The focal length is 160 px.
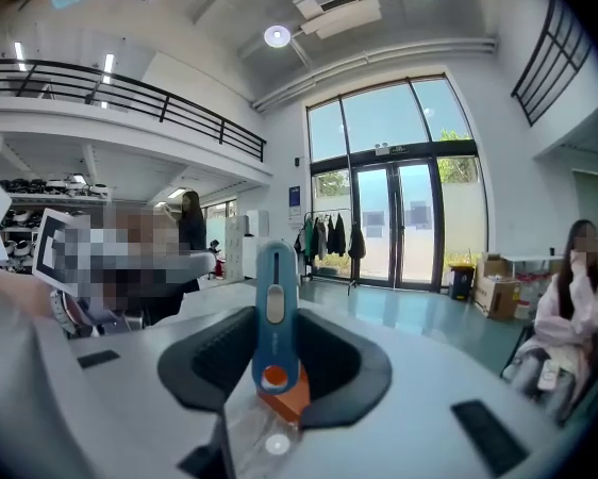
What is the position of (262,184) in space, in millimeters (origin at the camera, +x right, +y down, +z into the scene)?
(-904, -1373, 3794)

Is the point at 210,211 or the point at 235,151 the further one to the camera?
the point at 210,211

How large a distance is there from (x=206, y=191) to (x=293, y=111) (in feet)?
11.87

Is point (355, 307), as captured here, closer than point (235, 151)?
Yes

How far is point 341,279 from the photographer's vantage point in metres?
3.45

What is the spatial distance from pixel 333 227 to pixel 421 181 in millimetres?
1875

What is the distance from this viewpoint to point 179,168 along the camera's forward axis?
104.54 inches

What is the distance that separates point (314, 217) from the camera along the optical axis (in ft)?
11.32

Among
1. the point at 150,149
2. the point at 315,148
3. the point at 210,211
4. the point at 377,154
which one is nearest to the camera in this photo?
the point at 150,149

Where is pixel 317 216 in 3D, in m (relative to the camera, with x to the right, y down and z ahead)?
(0.388, -0.471, 3.303)

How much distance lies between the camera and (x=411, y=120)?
2.41 meters

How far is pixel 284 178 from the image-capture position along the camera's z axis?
3.63 metres

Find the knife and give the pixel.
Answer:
(272,302)

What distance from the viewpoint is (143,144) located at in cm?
146.8

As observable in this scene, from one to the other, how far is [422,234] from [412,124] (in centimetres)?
213.9

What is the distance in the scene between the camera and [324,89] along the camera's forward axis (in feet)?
9.51

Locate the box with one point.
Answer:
(287, 397)

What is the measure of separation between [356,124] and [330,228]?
2391 mm

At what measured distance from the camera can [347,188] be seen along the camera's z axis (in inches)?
126.90
